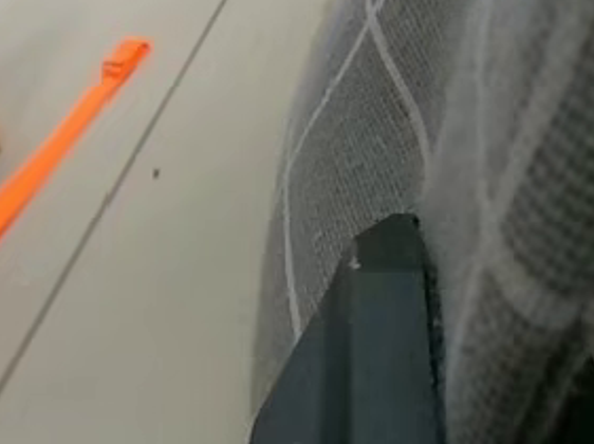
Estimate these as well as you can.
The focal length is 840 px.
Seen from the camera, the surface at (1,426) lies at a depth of 24.9 cm.
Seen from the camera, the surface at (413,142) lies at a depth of 10.5 cm.
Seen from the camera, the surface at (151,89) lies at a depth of 32.1 cm.
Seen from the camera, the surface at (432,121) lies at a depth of 10.2 cm.
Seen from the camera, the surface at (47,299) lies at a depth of 27.5 cm.
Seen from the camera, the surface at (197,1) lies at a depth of 34.4 cm.
